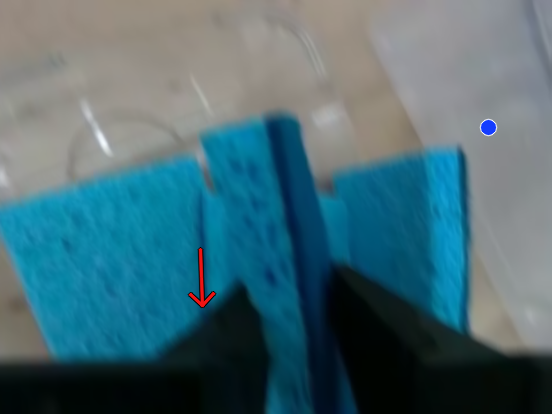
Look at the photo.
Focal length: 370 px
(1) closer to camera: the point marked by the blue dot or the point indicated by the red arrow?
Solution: the point indicated by the red arrow
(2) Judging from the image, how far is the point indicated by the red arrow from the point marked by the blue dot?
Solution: around 19cm
